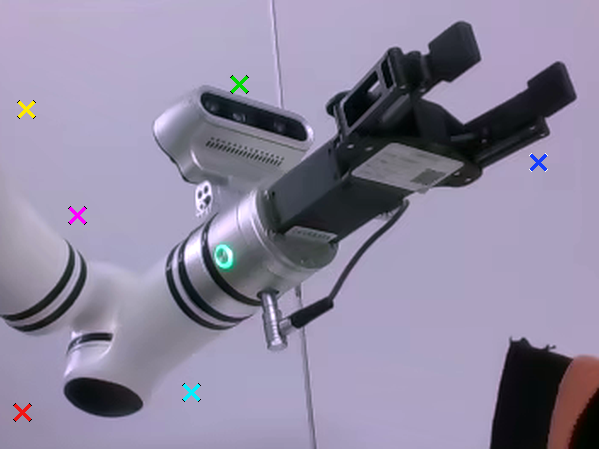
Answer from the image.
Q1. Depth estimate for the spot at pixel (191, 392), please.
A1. 0.876 m

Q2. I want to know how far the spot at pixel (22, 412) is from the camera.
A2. 0.859 m

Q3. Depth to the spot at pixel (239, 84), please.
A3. 0.869 m

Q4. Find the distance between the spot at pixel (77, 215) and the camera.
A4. 0.858 m

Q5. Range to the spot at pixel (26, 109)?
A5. 0.849 m

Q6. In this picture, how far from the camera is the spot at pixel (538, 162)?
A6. 0.898 m

